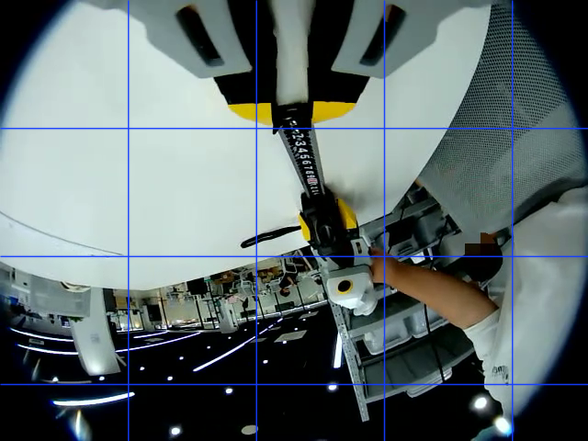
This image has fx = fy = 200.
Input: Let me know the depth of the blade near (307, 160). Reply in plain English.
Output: The camera is 16.4 cm from the blade near (307, 160).
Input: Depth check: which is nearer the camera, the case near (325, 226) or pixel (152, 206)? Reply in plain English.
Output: Pixel (152, 206) is closest.
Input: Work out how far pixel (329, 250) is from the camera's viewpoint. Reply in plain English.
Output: I'd say 26.1 cm.
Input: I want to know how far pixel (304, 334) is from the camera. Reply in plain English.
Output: Roughly 477.2 cm.
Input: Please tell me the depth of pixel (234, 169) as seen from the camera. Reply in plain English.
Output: Its depth is about 16.9 cm.
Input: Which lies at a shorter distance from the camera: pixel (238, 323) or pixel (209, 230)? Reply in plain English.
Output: Looks like pixel (209, 230).
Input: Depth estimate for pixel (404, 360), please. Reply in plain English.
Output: 99.7 cm from the camera.
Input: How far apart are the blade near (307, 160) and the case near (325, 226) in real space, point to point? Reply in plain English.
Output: About 10.7 cm, straight-line.
